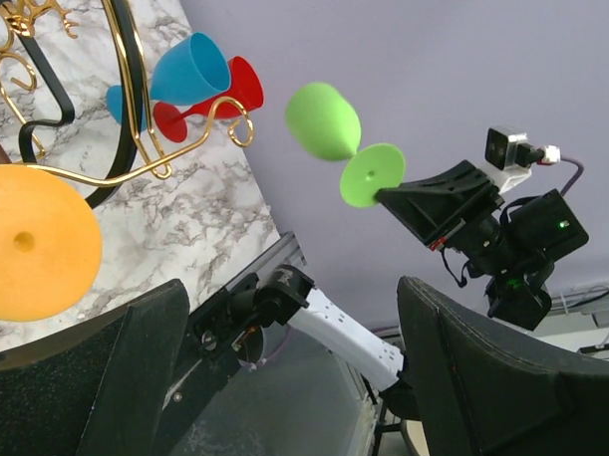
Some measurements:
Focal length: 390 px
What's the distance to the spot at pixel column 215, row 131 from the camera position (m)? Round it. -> 0.79 metres from the camera.
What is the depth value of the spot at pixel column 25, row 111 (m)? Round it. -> The depth is 0.46 metres.
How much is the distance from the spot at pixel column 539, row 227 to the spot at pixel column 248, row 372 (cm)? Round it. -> The distance is about 50 centimetres.
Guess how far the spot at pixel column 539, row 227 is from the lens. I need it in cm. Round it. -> Somewhere near 43 centimetres.
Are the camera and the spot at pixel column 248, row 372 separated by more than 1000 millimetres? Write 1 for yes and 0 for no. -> 0
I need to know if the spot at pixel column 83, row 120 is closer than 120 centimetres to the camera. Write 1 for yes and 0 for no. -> 1
